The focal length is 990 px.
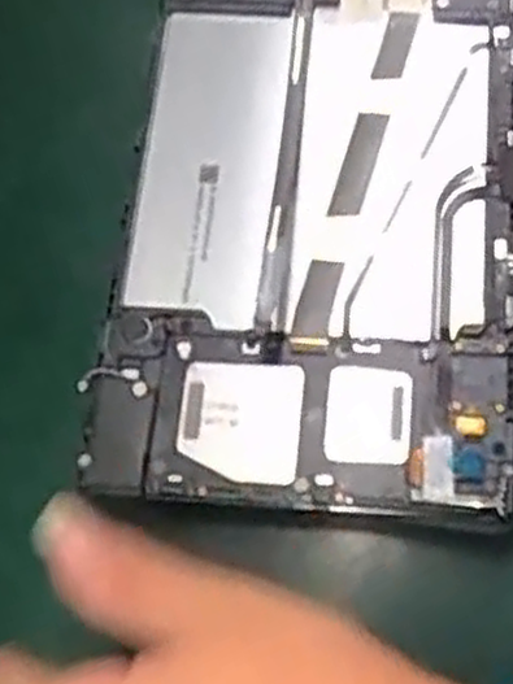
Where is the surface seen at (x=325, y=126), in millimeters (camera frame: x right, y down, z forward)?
(27, -83, 374)

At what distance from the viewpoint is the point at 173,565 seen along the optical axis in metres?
0.284

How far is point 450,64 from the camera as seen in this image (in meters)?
0.382

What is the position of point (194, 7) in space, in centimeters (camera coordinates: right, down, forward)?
(-2.6, -14.0, 40.7)

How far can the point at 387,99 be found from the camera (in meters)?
0.379

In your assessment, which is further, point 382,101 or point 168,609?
point 382,101

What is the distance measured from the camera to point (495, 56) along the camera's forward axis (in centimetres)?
38.0

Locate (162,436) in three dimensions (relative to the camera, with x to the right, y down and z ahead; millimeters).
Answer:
(-32, 33, 356)

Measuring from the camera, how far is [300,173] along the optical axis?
14.72 inches

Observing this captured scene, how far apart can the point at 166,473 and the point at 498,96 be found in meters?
0.189

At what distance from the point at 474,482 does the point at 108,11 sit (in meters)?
0.320

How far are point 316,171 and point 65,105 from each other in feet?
0.678

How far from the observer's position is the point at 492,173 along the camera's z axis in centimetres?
36.5

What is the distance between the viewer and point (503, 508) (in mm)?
327

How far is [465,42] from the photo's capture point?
383 millimetres

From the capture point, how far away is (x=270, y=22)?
1.318 feet

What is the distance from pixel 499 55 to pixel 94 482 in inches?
8.76

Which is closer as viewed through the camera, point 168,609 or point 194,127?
point 168,609

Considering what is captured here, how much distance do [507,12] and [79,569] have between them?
26.3 cm

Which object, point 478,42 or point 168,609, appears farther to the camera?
point 478,42

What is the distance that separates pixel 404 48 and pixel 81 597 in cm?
23.7
